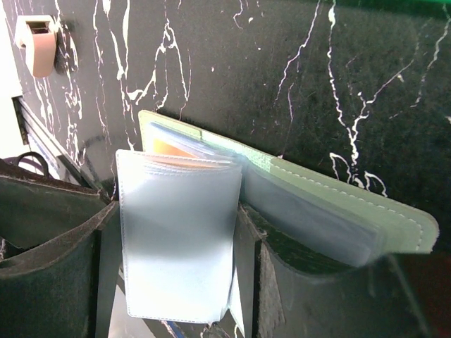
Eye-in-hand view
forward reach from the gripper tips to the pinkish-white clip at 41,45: 0.196 m
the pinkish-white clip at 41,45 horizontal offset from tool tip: left 0.135 m
